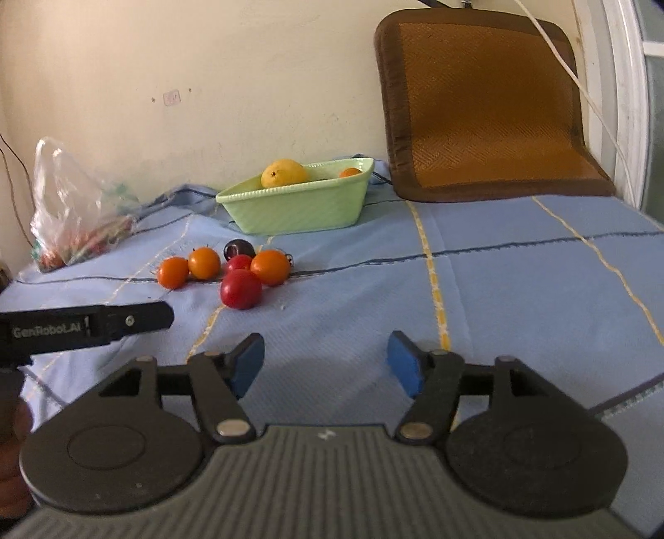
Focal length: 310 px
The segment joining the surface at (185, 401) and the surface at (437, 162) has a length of 439 millimetres.
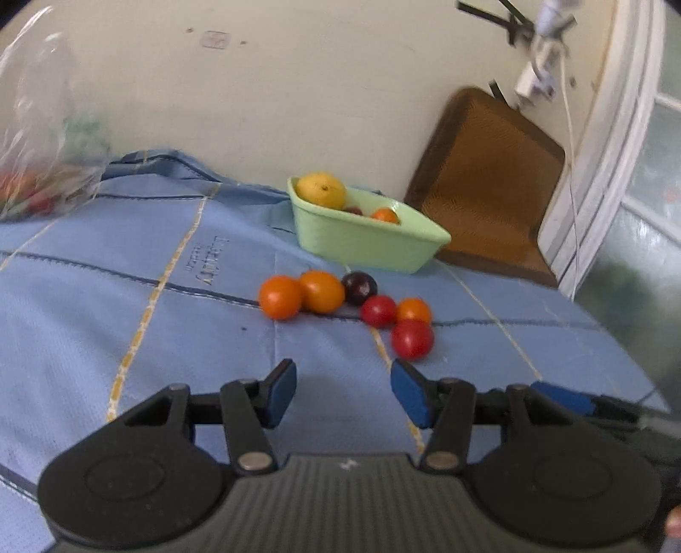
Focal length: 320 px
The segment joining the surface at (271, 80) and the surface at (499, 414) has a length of 434 millimetres.
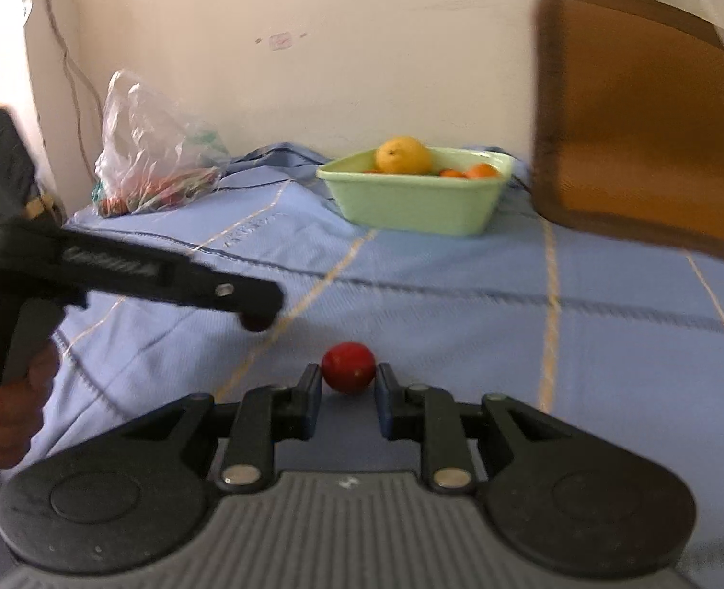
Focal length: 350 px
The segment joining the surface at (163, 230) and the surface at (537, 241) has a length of 400 millimetres.
